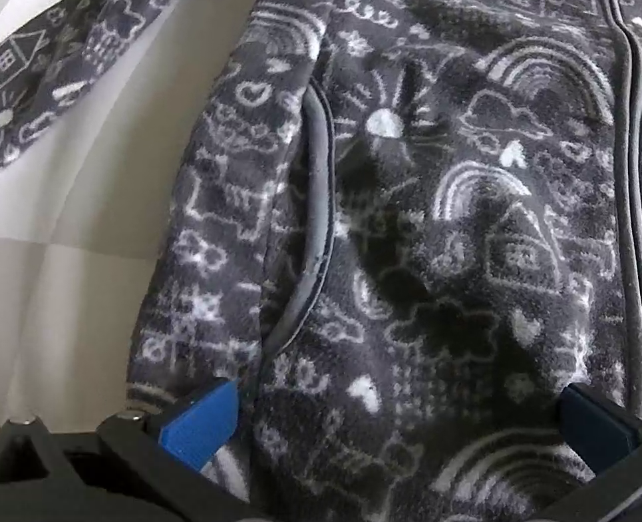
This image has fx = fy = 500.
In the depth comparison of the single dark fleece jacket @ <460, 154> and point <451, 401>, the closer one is point <451, 401>.
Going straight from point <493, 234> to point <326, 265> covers 59 mm.
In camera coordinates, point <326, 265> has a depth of 173 mm.
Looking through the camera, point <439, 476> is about 143 mm away.
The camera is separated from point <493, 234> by 166 mm.
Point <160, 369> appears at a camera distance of 155 mm.
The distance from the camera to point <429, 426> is 150 mm.
